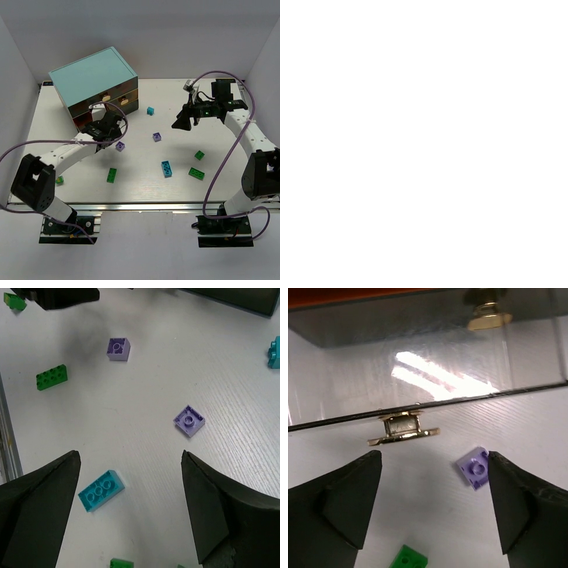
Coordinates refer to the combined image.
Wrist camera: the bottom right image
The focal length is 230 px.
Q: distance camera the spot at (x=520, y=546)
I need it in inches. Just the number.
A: 3.3
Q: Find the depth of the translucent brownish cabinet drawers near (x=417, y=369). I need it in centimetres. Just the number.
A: 24.5
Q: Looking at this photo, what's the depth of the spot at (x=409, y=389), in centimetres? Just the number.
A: 24.6
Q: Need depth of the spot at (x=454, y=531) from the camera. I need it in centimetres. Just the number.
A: 25.0
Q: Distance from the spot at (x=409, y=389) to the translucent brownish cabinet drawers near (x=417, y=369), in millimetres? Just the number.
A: 22
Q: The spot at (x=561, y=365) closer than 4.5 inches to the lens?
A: No
